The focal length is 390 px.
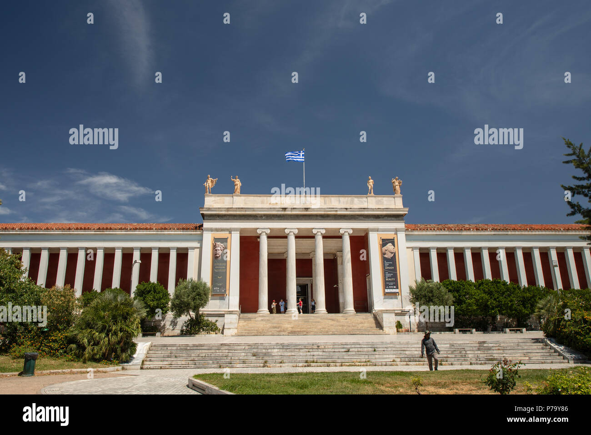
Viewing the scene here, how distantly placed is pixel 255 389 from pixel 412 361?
1045cm

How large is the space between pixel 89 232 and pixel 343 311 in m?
23.9

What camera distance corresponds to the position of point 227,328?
2784 centimetres

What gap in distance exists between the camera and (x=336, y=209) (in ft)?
116

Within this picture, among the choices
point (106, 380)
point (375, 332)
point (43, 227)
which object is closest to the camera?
point (106, 380)

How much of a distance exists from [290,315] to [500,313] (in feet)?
52.3

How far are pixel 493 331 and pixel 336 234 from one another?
49.2 feet

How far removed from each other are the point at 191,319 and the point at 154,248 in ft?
32.2

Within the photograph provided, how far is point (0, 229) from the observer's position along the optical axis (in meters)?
35.0

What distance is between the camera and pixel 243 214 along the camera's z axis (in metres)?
34.9

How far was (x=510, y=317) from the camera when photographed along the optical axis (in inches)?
1196

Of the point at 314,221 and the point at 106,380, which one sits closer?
the point at 106,380

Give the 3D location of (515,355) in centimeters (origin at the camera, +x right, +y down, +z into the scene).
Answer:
(1067, 670, 1902)

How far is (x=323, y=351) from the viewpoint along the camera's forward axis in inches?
769

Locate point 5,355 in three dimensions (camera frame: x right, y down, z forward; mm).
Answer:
(-13499, 6416, 18219)

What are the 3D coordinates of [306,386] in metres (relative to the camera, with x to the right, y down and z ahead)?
(0.32, 4.81, 11.16)

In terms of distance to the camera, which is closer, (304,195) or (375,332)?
(375,332)

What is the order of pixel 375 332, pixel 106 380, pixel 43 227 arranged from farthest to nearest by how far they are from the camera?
1. pixel 43 227
2. pixel 375 332
3. pixel 106 380

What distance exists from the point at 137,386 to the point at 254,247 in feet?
87.3

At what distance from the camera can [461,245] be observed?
122 feet

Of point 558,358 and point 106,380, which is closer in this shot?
point 106,380

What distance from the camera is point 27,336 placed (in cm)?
1933

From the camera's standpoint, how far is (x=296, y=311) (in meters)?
32.3
